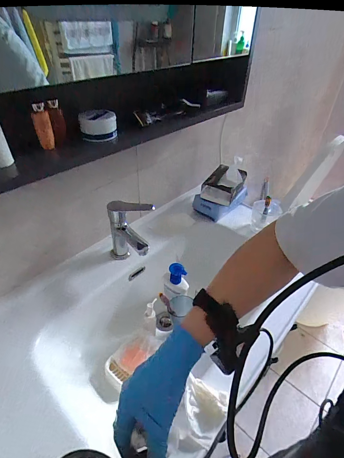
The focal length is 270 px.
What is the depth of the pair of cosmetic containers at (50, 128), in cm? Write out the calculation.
Edge pixels: (41, 102), (54, 149)
True size ≈ 8.4 cm
Apparent size = sqrt((54 - 41)^2 + (149 - 102)^2) = 49 px
Depth = focal length * true size / apparent size = 270 * 8.4 / 49 = 46.3 cm
